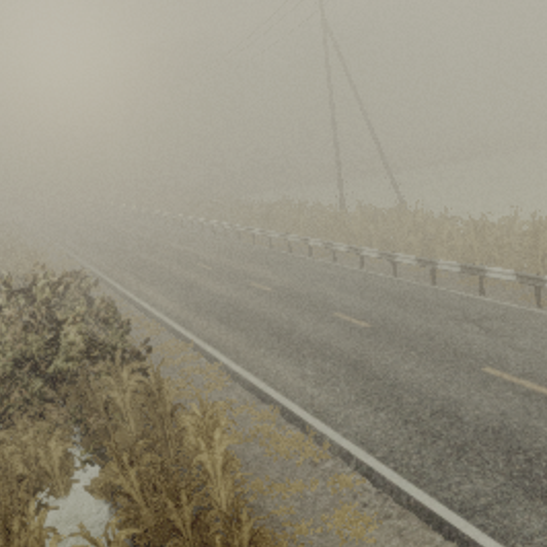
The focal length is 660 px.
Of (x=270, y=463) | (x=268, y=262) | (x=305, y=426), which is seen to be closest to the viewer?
(x=270, y=463)

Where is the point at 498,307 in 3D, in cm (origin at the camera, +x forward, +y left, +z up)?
(1716, -582, -89)

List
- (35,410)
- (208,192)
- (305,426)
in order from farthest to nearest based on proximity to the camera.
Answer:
1. (208,192)
2. (35,410)
3. (305,426)

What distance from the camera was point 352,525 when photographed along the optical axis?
30.4 feet

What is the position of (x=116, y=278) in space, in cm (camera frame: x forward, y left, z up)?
(2896, 698, -24)

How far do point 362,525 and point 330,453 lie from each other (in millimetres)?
2112

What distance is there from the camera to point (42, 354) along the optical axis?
40.7 ft

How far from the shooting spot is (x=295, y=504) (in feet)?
32.9

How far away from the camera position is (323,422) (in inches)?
481

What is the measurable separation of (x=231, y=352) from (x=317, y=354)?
250 centimetres

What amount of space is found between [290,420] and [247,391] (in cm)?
201

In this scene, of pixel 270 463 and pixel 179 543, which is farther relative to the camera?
pixel 270 463

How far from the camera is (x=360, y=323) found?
676 inches

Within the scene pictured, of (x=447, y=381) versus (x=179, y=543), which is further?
(x=447, y=381)

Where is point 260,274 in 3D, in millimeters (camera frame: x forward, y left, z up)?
(24870, 534, -49)

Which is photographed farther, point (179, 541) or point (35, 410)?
point (35, 410)

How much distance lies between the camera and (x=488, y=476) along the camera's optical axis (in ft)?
31.6

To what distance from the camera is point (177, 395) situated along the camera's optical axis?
14.9 m
